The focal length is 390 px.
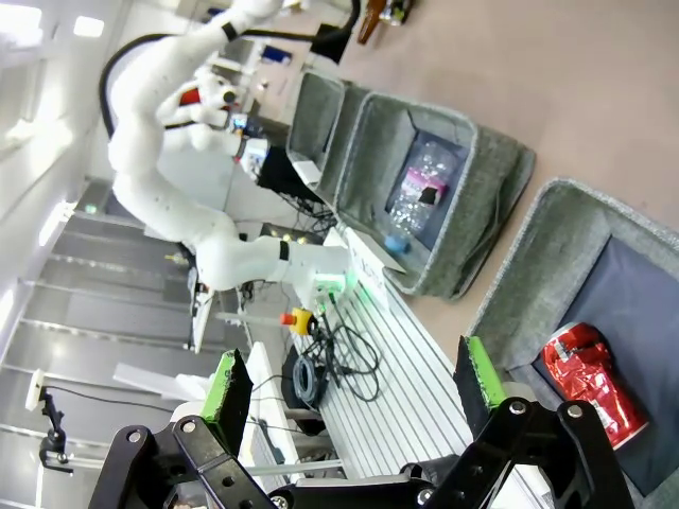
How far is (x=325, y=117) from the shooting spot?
0.917m

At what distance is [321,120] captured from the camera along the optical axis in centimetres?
92.1

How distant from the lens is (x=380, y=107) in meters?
0.628

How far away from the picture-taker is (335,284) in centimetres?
92.3

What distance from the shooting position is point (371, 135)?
649mm

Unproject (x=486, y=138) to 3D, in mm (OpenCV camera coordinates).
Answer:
(174, -146, 403)

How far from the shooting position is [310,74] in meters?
0.865

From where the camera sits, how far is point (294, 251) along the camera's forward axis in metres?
0.867

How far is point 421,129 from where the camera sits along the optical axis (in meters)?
0.633

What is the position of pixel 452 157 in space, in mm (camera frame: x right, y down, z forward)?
(184, -169, 567)

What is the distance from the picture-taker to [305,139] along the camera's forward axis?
933 mm

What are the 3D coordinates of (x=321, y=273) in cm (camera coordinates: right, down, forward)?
(-2.7, 1.6, 89.6)
